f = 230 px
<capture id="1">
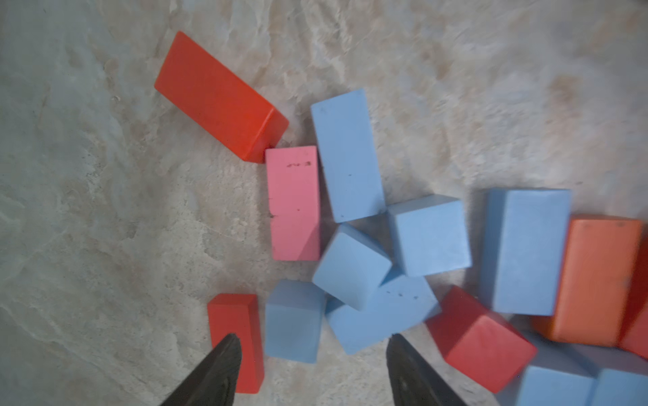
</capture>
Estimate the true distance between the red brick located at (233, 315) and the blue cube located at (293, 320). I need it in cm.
~4.4cm
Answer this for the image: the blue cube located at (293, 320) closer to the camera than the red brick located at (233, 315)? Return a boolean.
true
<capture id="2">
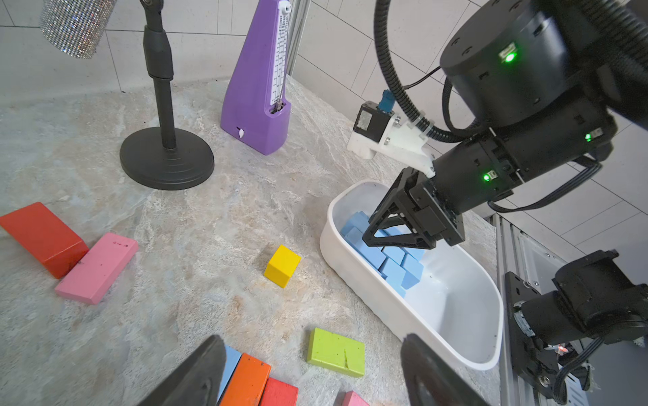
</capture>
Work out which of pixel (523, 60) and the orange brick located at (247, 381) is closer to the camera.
pixel (523, 60)
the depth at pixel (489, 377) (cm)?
~29.2cm
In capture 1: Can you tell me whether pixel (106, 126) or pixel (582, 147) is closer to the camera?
pixel (582, 147)
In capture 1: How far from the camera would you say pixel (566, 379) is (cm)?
~10.3cm
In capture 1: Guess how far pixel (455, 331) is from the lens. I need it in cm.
~11.3cm
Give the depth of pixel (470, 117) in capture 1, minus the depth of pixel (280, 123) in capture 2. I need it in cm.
-27.5cm
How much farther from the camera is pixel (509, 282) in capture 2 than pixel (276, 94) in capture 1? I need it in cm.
27.6cm
